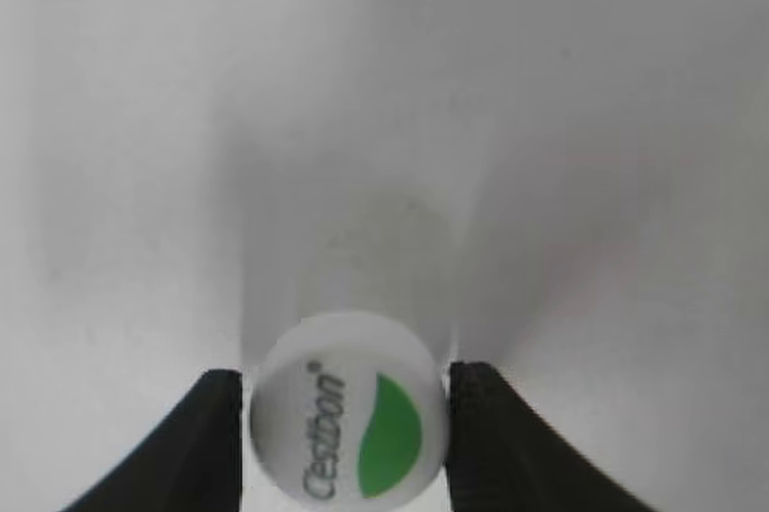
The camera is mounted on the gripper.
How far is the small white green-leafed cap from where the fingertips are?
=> approximately 1.3 cm
